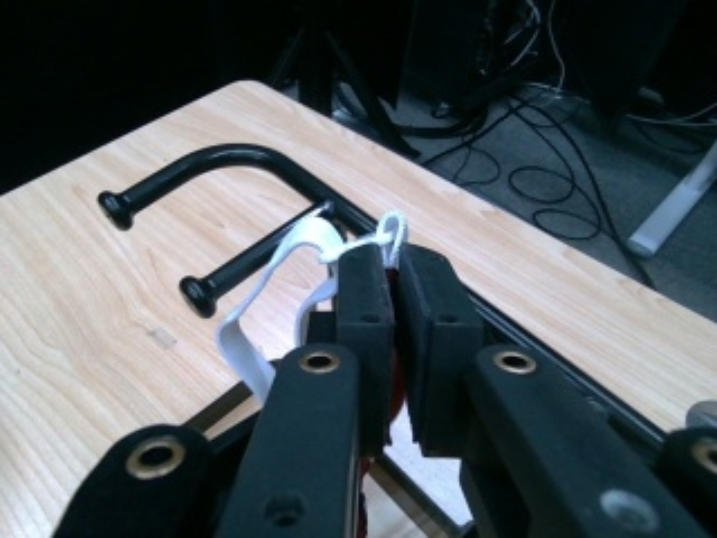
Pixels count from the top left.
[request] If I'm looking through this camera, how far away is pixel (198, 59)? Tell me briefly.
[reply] Looks like 1.36 m.
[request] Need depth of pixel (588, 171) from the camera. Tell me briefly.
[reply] Its depth is about 1.49 m.
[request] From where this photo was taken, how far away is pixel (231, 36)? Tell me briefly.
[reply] Estimated at 1.42 m.
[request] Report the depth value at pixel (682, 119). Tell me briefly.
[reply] Around 1.57 m.
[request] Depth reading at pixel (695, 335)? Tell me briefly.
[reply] 0.35 m from the camera.
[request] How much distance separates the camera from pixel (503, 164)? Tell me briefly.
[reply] It's about 1.50 m away.
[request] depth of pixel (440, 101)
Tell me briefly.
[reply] I'd estimate 1.62 m.
